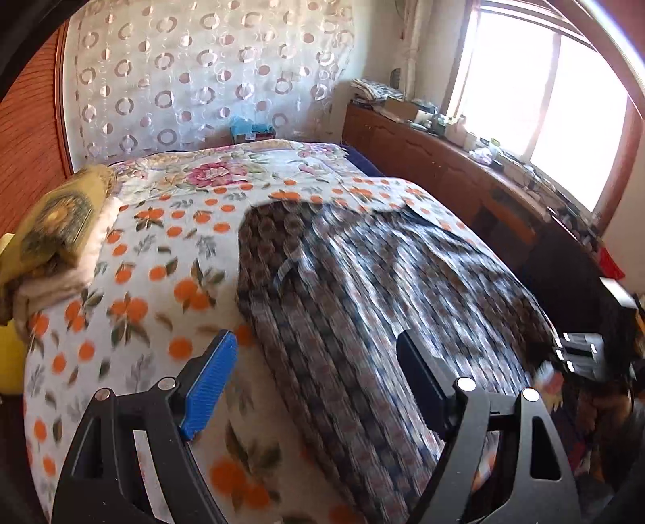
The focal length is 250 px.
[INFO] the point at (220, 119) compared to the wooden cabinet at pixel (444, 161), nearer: wooden cabinet at pixel (444, 161)
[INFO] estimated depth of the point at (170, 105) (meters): 1.26
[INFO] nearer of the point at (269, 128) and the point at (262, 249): point at (262, 249)
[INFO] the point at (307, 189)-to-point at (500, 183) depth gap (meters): 0.60
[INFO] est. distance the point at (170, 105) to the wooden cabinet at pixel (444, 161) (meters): 1.87
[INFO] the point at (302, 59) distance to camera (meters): 1.38
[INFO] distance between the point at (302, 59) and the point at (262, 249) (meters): 1.98
